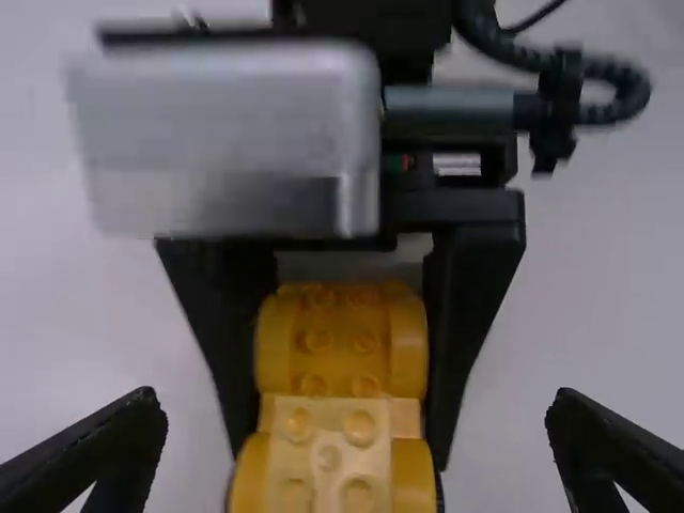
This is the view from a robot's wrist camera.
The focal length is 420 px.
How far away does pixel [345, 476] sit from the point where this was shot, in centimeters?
Around 10.9 centimeters.
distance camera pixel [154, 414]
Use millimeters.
Roughly 90 millimeters from the viewpoint.
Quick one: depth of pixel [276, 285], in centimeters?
Its depth is about 15.5 centimeters.
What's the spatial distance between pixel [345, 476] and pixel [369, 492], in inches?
That's roughly 0.3 inches.
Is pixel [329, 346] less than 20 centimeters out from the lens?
Yes
